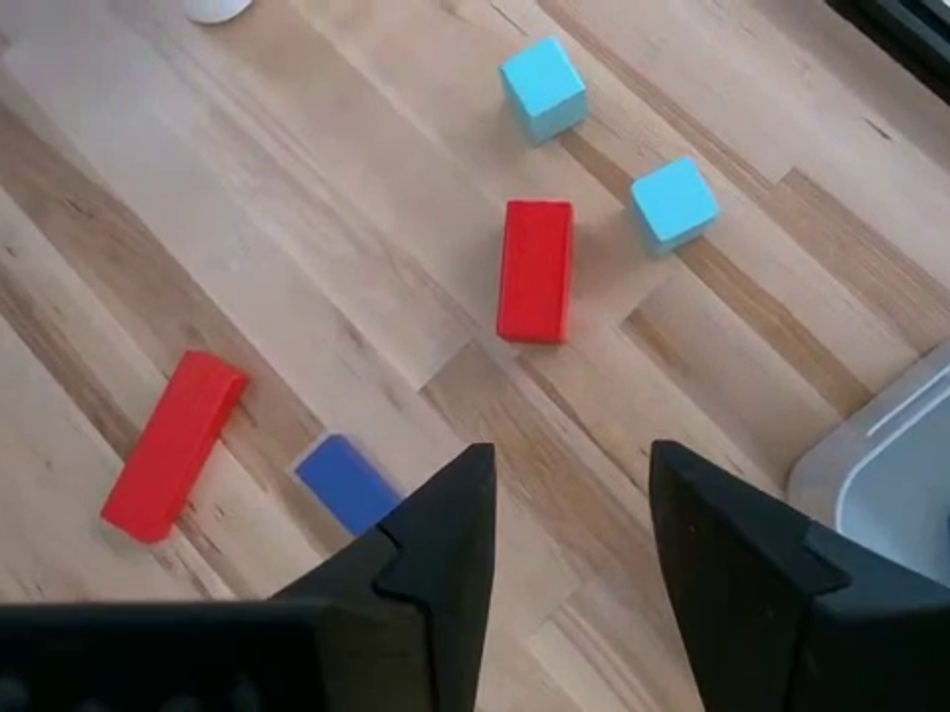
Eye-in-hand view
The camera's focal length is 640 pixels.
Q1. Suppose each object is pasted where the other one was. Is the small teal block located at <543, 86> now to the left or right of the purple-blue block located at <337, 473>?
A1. Left

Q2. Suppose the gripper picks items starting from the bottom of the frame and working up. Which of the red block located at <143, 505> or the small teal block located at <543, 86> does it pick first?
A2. The red block

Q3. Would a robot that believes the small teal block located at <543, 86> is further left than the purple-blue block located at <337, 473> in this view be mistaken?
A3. Yes

